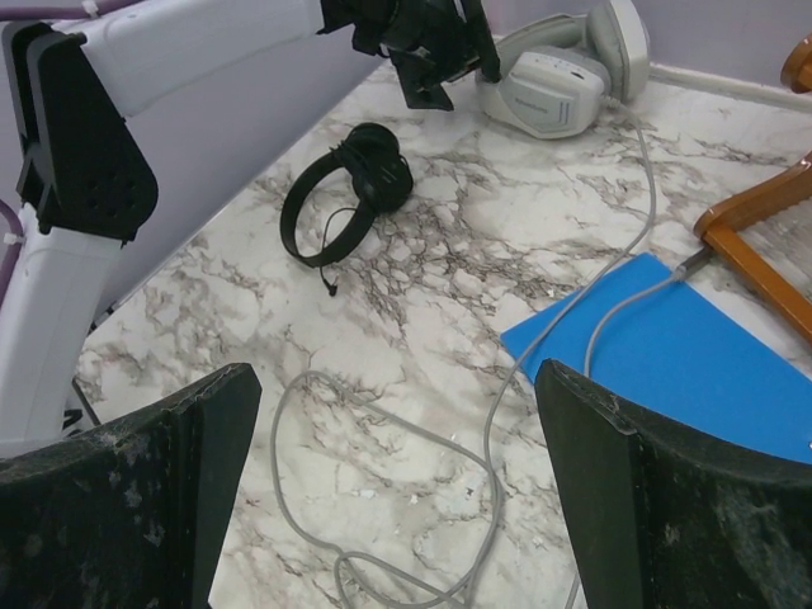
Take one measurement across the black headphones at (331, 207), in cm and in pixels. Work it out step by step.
True size ~ 18.3 cm
Edges: (286, 250), (399, 145)
Apparent size = sqrt((399 - 286)**2 + (250 - 145)**2) = 154 px
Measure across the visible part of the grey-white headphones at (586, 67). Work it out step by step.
True size ~ 18.6 cm
Edges: (480, 103), (647, 47)
Apparent size = sqrt((647 - 480)**2 + (103 - 47)**2) = 176 px
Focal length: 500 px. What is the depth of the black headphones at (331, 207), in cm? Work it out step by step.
Depth = focal length * true size / apparent size = 500 * 18.3 / 154 = 59.4 cm
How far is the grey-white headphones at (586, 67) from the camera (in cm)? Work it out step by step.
Depth = focal length * true size / apparent size = 500 * 18.6 / 176 = 52.8 cm
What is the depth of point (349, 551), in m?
0.401
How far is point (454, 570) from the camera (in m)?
0.370
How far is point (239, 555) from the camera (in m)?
0.427
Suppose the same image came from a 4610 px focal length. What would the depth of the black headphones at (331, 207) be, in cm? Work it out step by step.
Depth = focal length * true size / apparent size = 4610 * 18.3 / 154 = 547.8 cm
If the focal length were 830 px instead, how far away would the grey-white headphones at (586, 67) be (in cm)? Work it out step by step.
Depth = focal length * true size / apparent size = 830 * 18.6 / 176 = 87.7 cm
